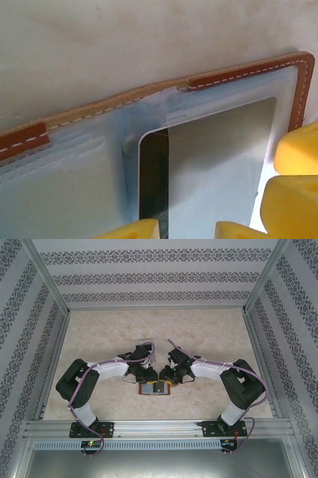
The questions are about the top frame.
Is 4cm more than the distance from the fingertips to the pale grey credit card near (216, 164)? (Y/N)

Y

